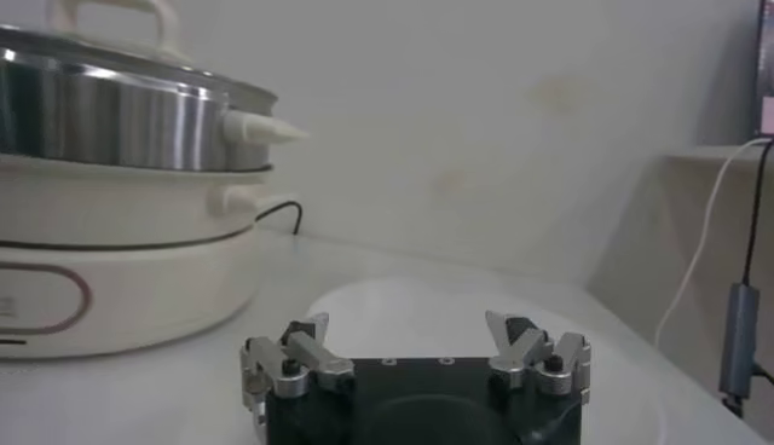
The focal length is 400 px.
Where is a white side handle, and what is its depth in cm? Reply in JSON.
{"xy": [250, 128], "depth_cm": 31.2}
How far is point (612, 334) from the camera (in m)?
0.513
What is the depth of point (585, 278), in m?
0.722
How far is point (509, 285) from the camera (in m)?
0.646
